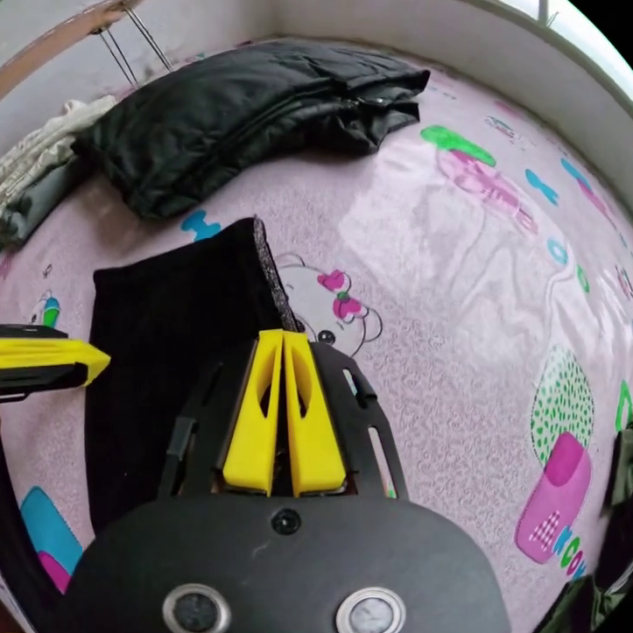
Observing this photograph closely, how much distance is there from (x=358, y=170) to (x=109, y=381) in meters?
0.333

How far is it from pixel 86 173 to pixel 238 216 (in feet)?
1.316

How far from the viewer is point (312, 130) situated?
24.0cm

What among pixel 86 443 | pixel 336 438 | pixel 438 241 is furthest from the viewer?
pixel 438 241

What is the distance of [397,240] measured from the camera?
217 mm

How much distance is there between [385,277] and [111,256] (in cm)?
28.3

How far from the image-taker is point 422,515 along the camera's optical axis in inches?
1.74

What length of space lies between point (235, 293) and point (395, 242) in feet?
0.484

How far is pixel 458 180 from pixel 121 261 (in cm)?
41.3

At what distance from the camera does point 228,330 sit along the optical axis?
6.76 inches

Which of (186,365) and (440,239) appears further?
(440,239)

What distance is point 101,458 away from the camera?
126mm

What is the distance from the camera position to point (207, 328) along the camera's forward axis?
17.1 cm

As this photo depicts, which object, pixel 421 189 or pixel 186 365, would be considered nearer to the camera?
pixel 186 365

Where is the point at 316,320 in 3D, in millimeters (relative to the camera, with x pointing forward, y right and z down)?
(182, 0, 3)

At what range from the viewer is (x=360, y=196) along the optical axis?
239mm

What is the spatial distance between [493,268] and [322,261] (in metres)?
0.174

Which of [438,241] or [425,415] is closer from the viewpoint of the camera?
[425,415]

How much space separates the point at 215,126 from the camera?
0.599 ft

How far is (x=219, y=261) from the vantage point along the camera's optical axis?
19.2 centimetres

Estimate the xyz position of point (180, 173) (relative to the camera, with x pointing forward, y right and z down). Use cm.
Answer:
(18.0, -11.8, -13.3)

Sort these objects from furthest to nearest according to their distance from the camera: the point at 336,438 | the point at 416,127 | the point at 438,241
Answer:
the point at 416,127 > the point at 438,241 > the point at 336,438

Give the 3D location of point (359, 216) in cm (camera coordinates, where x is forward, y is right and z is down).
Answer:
(22.6, 4.3, -9.5)
